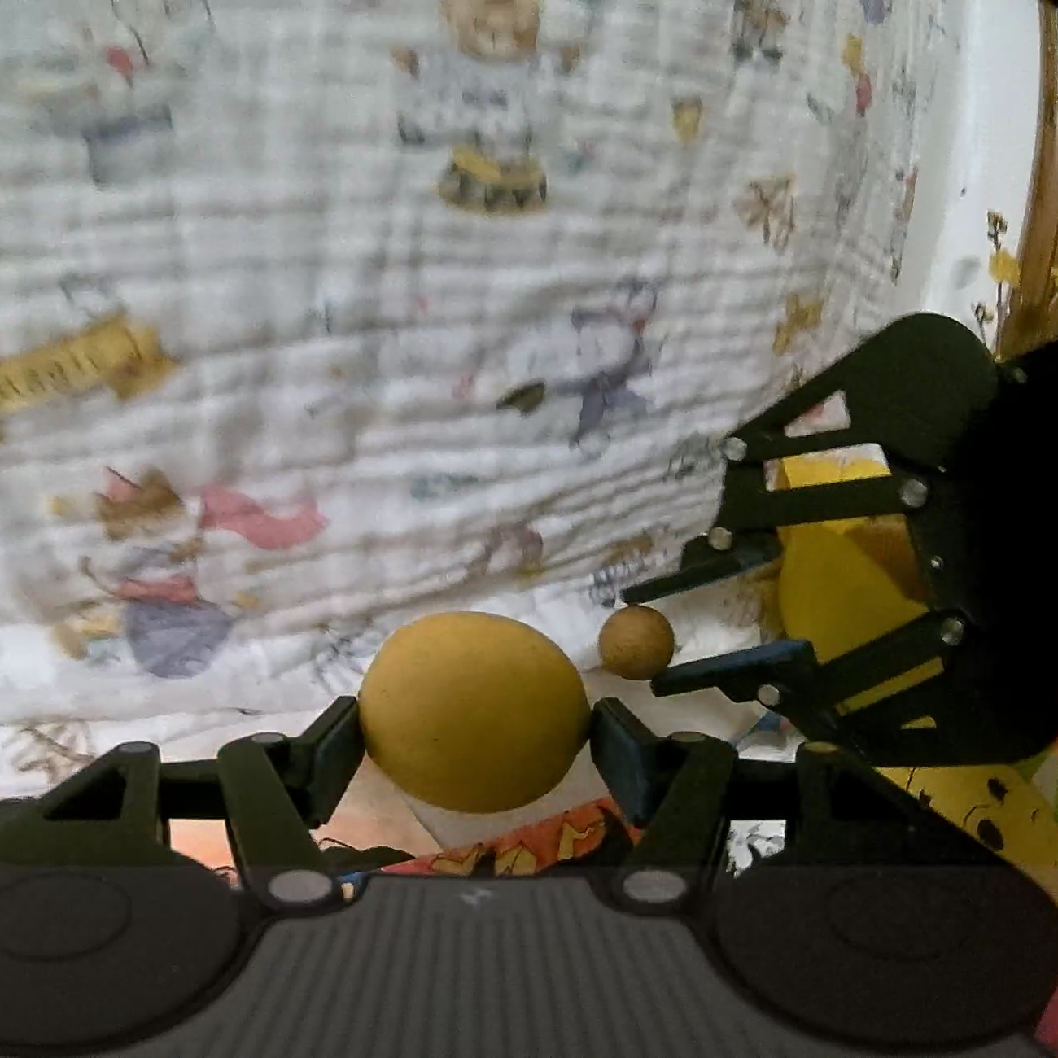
**gripper aperture needed for the large yellow fruit at pixel (472, 713) in cm?**
5.6

**The white blanket at pixel (326, 269) is how far from the camera in cm?**
14.6

**Depth to the large yellow fruit at pixel (472, 713), please. Use cm.**
13.4

